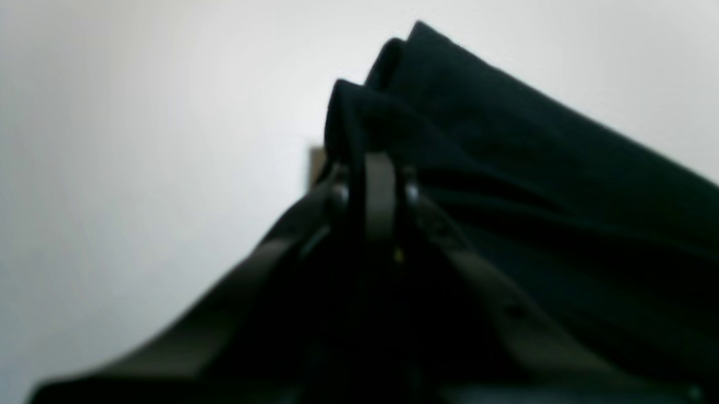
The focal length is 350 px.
How distant is the spot at pixel (170, 90) from the spot at pixel (539, 80) (cm)? Answer in JSON.
=> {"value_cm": 19.2}
How distant is the spot at pixel (535, 325) from the spot at pixel (213, 107) (cm)? Answer in JSON.
=> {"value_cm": 15.1}
How distant is the spot at pixel (118, 258) from the spot at pixel (645, 59) (cm)? Answer in JSON.
=> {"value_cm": 30.3}
Work out whether the spot at pixel (539, 80) or the spot at pixel (535, 325) is the more distant one. Answer in JSON.
=> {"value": "spot at pixel (539, 80)"}
How far away from the viewer does the spot at pixel (213, 107) sit (cm)? Answer in JSON.
=> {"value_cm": 15.7}
What distance is the spot at pixel (170, 90) from the camera at (cm)? Answer in JSON.
=> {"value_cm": 15.6}
Estimate how far from the lens the spot at pixel (645, 59) is. Answer in cm. Answer in JSON.
=> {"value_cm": 21.1}
